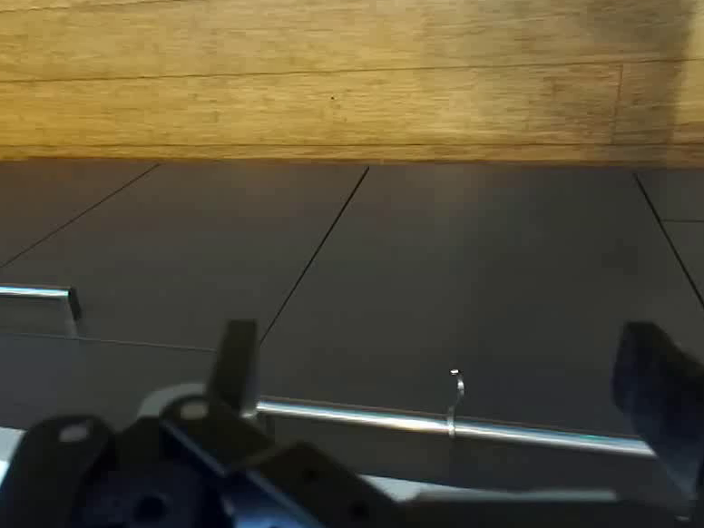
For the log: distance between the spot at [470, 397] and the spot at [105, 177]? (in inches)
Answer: approximately 36.2 in
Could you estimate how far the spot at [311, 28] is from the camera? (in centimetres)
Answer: approximately 122.6 cm
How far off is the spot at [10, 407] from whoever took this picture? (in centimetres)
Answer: approximately 60.1 cm
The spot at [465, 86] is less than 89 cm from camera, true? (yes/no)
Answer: no
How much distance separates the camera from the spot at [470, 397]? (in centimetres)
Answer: approximately 57.8 cm
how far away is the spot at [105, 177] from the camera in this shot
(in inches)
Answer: approximately 48.9 in
